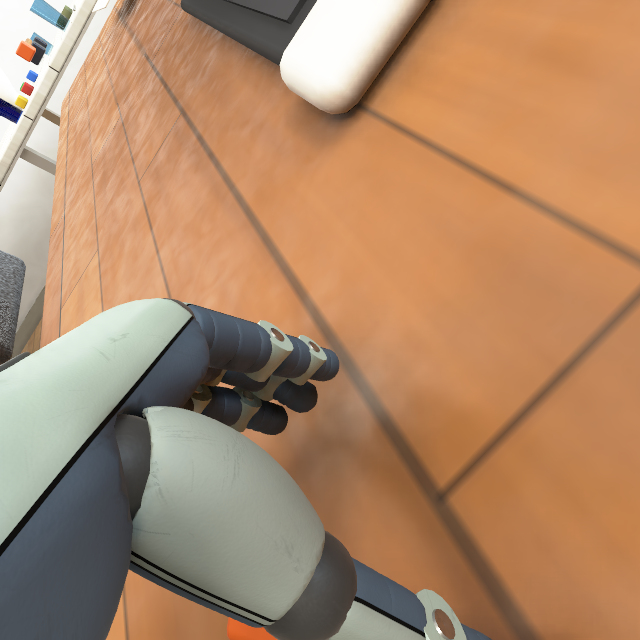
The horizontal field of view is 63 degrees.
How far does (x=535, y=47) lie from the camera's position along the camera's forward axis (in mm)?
200

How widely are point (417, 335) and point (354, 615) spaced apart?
0.115 meters

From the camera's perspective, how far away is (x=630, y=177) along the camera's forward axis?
0.152 m

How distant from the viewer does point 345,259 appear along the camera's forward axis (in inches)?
9.44

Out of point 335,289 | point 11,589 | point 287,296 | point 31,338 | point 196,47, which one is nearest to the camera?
point 11,589

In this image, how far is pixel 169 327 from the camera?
4.17 inches

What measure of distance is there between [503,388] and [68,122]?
54.83 inches

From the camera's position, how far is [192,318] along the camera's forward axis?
0.117 meters

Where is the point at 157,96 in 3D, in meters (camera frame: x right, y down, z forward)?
(-0.203, -0.280, 0.654)

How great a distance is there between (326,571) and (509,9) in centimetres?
23.2

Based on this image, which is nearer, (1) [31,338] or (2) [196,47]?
(2) [196,47]

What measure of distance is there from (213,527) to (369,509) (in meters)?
0.112

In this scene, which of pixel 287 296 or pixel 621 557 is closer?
pixel 621 557

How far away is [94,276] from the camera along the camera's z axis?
1.824 feet

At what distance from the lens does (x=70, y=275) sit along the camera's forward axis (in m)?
0.642

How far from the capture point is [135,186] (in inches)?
22.41

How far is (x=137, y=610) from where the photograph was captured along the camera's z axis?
0.259 metres

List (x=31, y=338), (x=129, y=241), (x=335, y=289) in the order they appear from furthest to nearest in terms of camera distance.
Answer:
1. (x=31, y=338)
2. (x=129, y=241)
3. (x=335, y=289)

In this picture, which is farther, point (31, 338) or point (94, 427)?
point (31, 338)

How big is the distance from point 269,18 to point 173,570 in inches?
16.07

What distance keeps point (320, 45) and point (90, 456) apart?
0.866 feet

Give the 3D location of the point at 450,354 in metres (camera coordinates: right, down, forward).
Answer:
(0.044, 0.012, 0.176)

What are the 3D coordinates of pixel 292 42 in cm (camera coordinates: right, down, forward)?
(-1.6, -16.2, 30.4)
